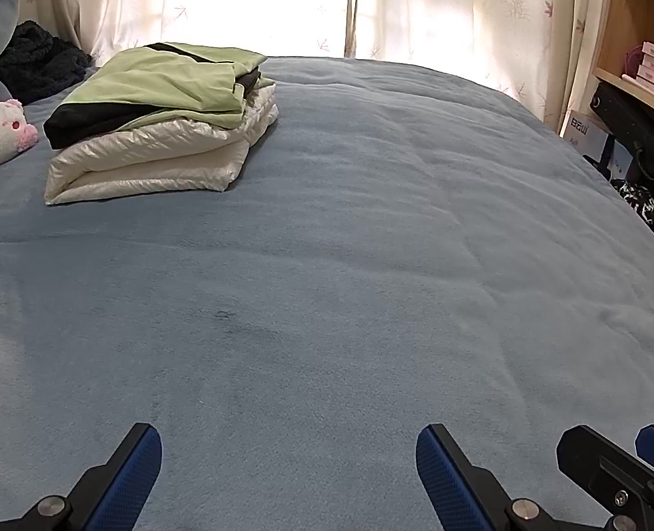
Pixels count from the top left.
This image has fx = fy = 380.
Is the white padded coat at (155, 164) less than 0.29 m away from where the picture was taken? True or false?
False.
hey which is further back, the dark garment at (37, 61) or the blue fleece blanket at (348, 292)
The dark garment.
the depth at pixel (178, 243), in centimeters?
34.9 cm.
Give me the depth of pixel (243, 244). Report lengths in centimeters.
35.3 cm.
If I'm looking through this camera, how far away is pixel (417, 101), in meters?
0.837 m.
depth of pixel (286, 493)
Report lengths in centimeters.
18.0 cm.
